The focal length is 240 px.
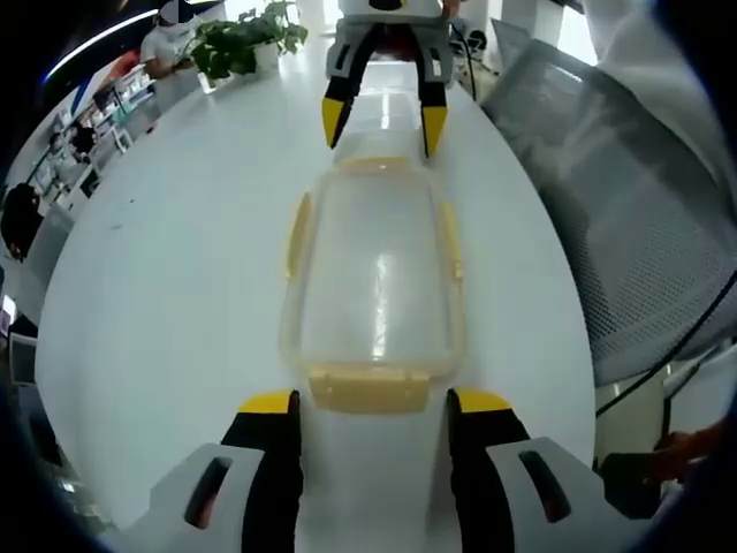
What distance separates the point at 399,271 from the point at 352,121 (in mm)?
231

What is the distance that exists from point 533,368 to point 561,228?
0.509ft

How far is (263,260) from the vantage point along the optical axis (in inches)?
6.78

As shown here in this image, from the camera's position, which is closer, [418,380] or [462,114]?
[418,380]

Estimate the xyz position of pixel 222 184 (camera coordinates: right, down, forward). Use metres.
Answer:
(-0.173, -0.105, 0.225)

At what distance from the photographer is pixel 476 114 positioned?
290 mm

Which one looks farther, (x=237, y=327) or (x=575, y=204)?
(x=575, y=204)

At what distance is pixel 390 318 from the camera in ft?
0.485

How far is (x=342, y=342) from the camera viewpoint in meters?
0.141

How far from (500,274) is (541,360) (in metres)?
0.068

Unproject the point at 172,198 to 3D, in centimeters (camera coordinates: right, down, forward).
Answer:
(-26.9, -10.4, 22.8)

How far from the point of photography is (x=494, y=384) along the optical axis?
125mm

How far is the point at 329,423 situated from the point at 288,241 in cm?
13.1

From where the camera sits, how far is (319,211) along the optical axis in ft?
0.631

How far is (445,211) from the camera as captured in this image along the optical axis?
0.616 feet

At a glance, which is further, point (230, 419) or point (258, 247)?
point (258, 247)

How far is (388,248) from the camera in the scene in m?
0.172
